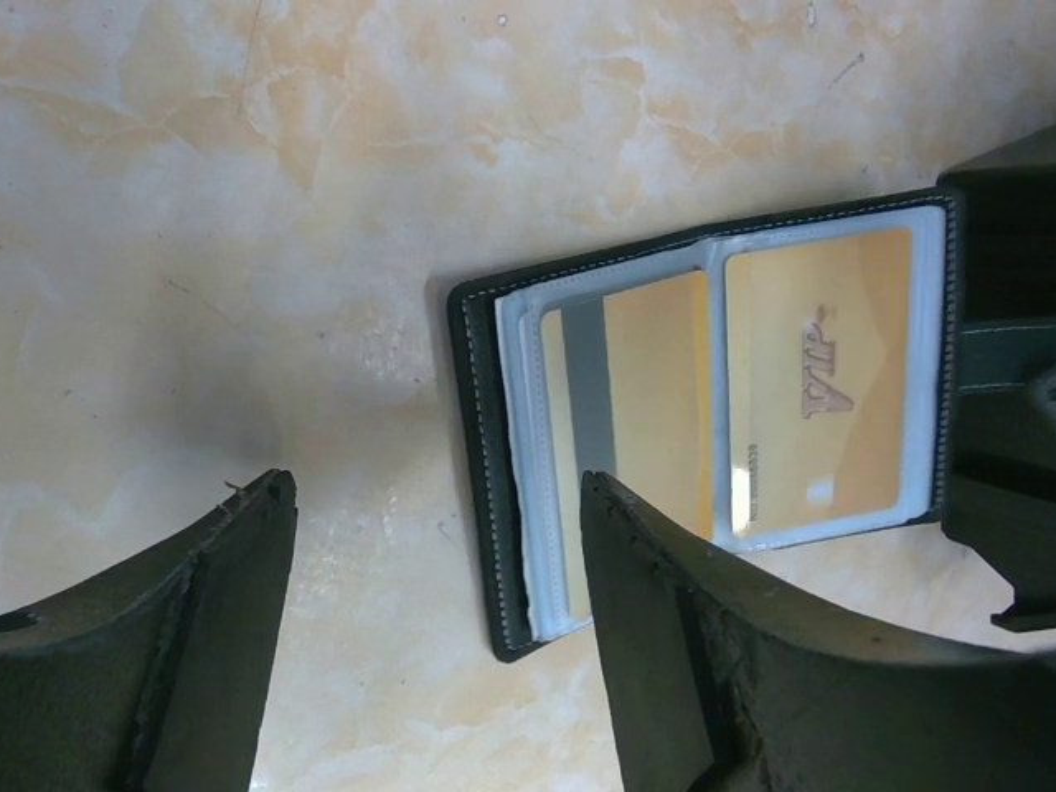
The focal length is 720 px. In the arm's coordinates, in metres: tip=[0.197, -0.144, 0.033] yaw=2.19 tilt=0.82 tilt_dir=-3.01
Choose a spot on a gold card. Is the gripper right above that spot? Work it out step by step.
Gold card: at (815, 292)
Spot straight below the gripper: (391, 462)
Error right in the image ≈ 0.119 m
Error up in the image ≈ 0.040 m
Image right, in the arm's axes = (cos(yaw), sin(yaw)) = (cos(2.19), sin(2.19)) = (-0.580, 0.814)
Image up, in the arm's axes = (-sin(yaw), cos(yaw)) = (-0.814, -0.580)
Move = error right × image right + error up × image up = 0.119 × (-0.580, 0.814) + 0.040 × (-0.814, -0.580) = (-0.102, 0.074) m
Target = tip + move = (0.197, -0.144) + (-0.102, 0.074) = (0.095, -0.070) m
Distance to move = √((-0.102)² + 0.074²) = 0.126 m
Lined up (within 0.02 m)? 0.126 ≥ 0.02, so no
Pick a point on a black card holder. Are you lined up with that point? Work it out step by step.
Black card holder: at (474, 296)
Spot straight below the gripper: (391, 462)
Error right in the image ≈ 0.018 m
Error up in the image ≈ 0.040 m
Image right, in the arm's axes = (cos(yaw), sin(yaw)) = (cos(2.19), sin(2.19)) = (-0.580, 0.814)
Image up, in the arm's axes = (-sin(yaw), cos(yaw)) = (-0.814, -0.580)
Move = error right × image right + error up × image up = 0.018 × (-0.580, 0.814) + 0.040 × (-0.814, -0.580) = (-0.043, -0.009) m
Target = tip + move = (0.197, -0.144) + (-0.043, -0.009) = (0.154, -0.153) m
Distance to move = √((-0.043)² + (-0.009)²) = 0.044 m
Lined up (within 0.02 m)? 0.044 ≥ 0.02, so no
